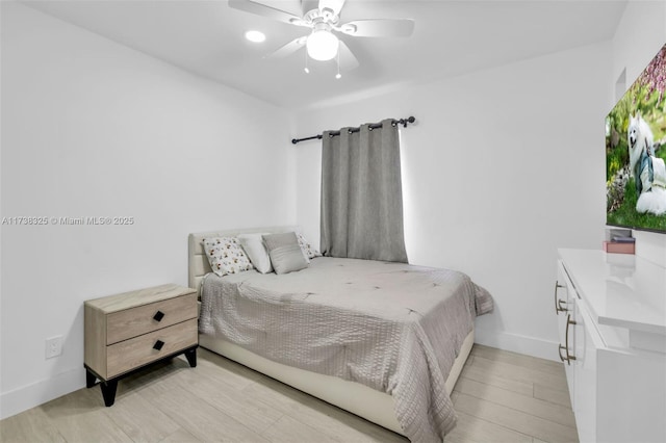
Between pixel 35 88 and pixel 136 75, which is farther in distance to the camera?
pixel 136 75

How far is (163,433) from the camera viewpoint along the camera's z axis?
5.47 feet

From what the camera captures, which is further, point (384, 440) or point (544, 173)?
point (544, 173)

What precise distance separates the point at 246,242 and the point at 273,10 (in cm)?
190

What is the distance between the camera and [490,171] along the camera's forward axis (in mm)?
2744

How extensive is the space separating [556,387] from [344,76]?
3039 mm

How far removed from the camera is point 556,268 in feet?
8.16

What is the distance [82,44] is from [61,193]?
1.08 m

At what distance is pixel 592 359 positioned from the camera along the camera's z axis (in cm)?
88

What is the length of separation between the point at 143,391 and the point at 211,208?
1.60m

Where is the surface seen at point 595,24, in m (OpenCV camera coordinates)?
(1.82, -1.37, 2.08)

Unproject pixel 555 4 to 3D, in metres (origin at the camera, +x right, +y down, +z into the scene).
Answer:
(1.39, -1.36, 1.88)

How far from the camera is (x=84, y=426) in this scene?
1715 mm

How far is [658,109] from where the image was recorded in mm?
1284

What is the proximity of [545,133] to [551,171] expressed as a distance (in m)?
0.32

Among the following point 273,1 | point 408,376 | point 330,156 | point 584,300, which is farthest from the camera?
point 330,156

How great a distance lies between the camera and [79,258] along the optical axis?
2113mm

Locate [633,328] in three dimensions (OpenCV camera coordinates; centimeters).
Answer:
(72, 26, 72)

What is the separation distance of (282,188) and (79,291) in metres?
2.28

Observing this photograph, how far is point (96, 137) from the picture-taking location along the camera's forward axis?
219cm

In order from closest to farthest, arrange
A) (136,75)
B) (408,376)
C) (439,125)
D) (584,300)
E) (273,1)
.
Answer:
1. (584,300)
2. (408,376)
3. (273,1)
4. (136,75)
5. (439,125)

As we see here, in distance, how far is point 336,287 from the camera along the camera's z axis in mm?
2168

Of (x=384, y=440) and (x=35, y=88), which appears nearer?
(x=384, y=440)
